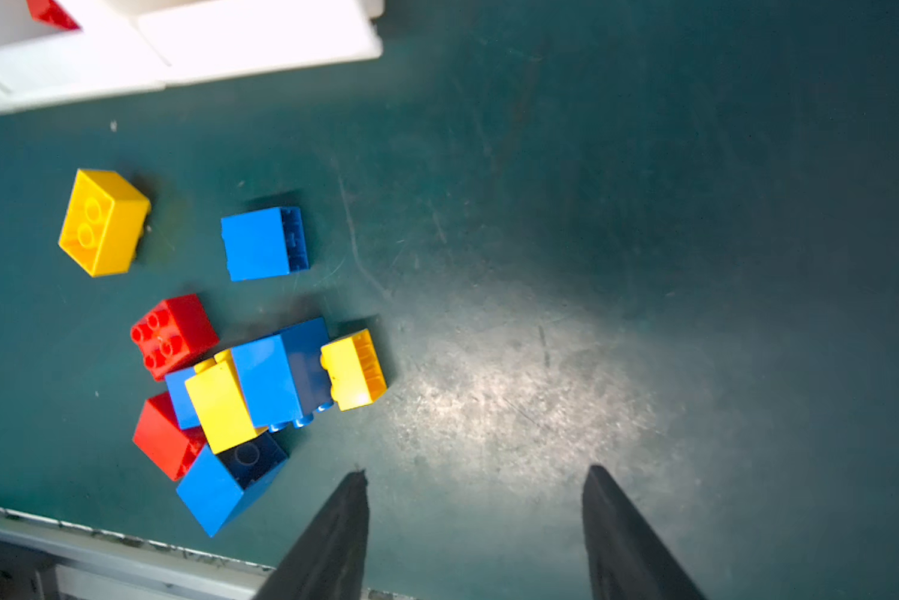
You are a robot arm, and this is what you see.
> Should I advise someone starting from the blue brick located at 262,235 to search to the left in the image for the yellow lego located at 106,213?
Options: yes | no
yes
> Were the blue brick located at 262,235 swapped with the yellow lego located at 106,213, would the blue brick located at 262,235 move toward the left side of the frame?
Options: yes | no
yes
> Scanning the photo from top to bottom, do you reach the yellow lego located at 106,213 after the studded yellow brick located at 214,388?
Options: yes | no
no
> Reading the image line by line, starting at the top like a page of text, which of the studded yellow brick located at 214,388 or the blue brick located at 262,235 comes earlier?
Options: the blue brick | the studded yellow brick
the blue brick
